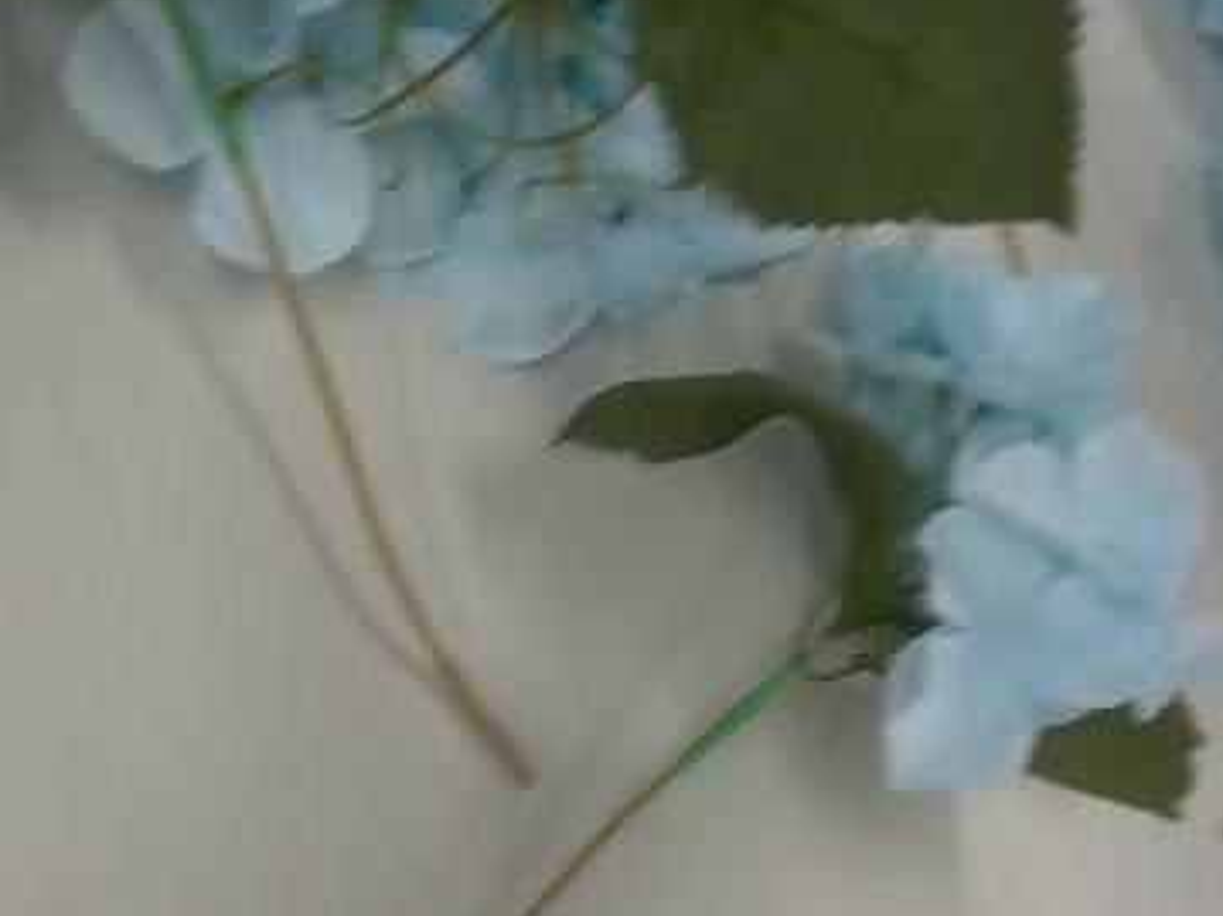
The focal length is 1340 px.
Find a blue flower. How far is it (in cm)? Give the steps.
Pixel: (1033, 583)
Edges: (1023, 445), (1056, 722)
Size in the image = √((1056 - 1023)² + (722 - 445)²) = 279 px
Physical size ≈ 6.1 cm
Distance = focal length · physical size / size in the image = 1340 · 6.1 / 279 = 29.3 cm
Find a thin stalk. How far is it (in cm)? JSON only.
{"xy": [778, 682], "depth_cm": 37.1}
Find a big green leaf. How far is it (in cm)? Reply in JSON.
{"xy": [1159, 767], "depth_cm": 38.1}
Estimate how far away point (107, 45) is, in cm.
27.8
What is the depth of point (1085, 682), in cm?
28.7
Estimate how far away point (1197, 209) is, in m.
0.514
